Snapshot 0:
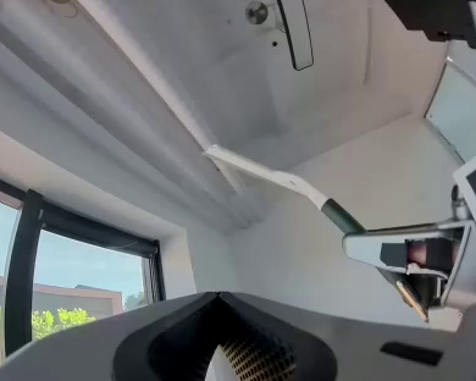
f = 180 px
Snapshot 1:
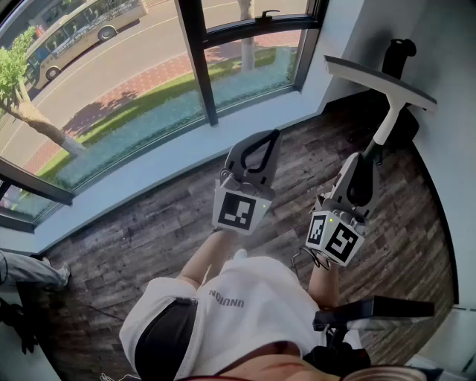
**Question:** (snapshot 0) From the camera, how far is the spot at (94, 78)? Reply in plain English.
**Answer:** Roughly 1.6ft from the viewpoint.

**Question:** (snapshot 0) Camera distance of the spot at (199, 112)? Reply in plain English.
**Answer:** Somewhere near 2.7ft.

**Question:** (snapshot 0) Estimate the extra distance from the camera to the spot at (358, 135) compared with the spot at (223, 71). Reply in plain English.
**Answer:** by 2.1ft

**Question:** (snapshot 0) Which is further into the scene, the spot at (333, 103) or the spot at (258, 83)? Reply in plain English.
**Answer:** The spot at (333, 103) is deeper.

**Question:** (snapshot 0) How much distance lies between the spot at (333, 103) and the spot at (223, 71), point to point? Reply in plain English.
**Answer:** It's about 4.0ft.

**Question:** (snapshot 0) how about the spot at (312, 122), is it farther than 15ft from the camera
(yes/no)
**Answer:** No.

